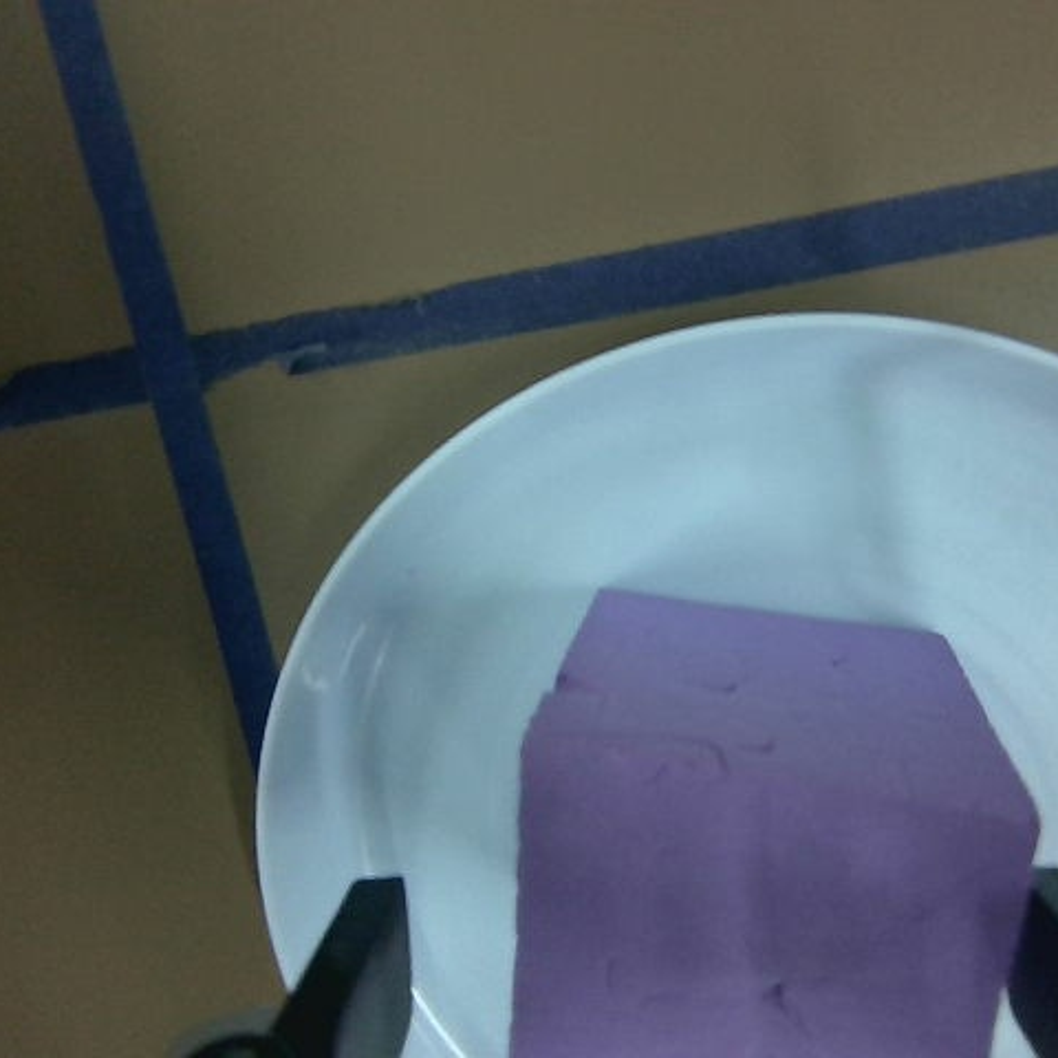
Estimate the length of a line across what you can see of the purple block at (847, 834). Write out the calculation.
Physical size: about 6.2 cm
Edges: (518, 822), (1033, 842)
Apparent size = sqrt((1033 - 518)^2 + (842 - 822)^2) = 515 px
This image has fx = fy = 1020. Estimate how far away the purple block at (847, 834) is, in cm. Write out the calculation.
Distance = focal length * physical size / apparent size = 1020 * 6.2 / 515 = 12.3 cm
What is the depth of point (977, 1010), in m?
0.126
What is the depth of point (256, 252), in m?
0.174
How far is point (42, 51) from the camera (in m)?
0.170
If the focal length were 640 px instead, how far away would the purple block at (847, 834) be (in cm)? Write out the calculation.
Distance = focal length * physical size / apparent size = 640 * 6.2 / 515 = 7.7 cm
